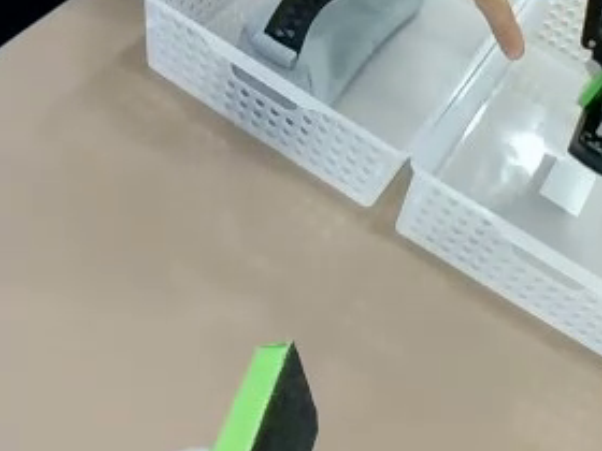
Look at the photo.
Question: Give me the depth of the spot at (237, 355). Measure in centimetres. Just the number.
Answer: 45.1

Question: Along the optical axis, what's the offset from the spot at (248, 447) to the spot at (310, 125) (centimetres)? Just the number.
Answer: 37.2

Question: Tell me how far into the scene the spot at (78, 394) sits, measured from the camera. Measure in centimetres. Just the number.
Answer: 41.7

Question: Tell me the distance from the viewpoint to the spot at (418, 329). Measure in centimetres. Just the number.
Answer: 48.5

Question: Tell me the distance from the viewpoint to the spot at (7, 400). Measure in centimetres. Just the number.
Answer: 40.5

